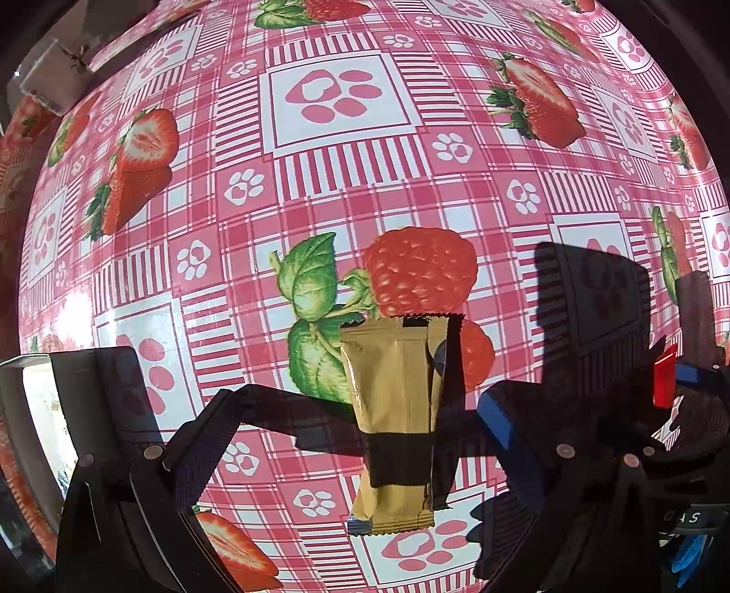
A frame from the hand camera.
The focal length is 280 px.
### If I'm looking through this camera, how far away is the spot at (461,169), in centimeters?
10.8

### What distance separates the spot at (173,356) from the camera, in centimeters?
10.6

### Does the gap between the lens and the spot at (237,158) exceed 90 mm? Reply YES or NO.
YES

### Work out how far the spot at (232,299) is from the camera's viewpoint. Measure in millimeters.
107

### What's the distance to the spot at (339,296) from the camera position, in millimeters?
107

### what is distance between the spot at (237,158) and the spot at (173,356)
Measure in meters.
0.096

